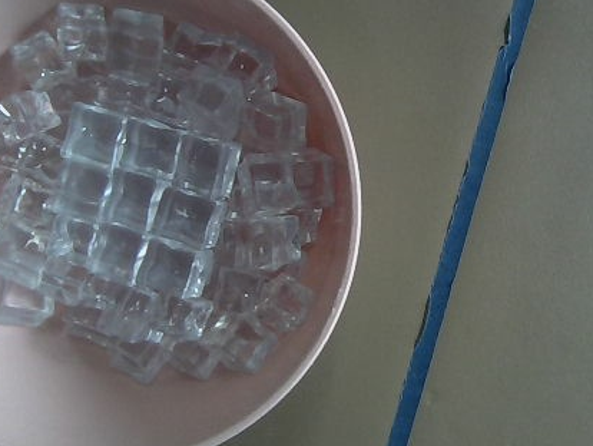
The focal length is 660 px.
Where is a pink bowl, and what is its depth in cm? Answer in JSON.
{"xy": [37, 396], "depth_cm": 28.8}
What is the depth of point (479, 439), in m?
0.343
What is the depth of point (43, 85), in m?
0.295
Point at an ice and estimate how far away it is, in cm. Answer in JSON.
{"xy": [17, 306], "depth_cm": 29.9}
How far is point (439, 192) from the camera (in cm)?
33.9
